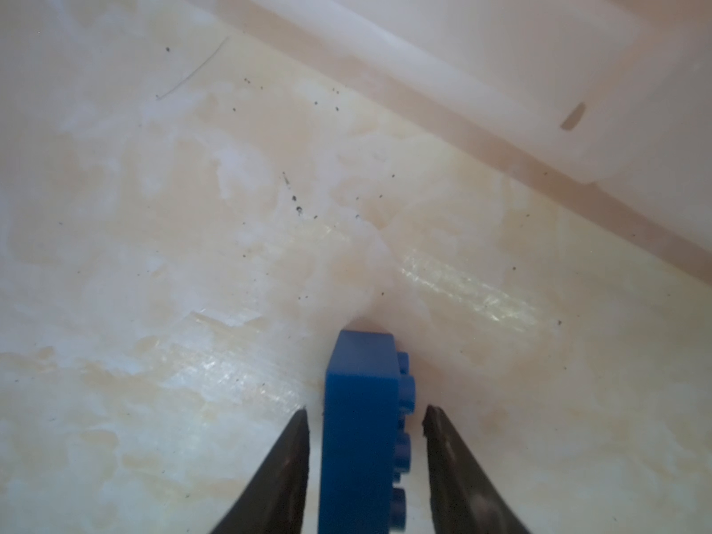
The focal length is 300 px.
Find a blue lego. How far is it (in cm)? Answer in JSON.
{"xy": [370, 386], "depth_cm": 7.5}
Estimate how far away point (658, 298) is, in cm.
10.3
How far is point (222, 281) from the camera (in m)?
0.11
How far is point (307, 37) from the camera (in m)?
0.10
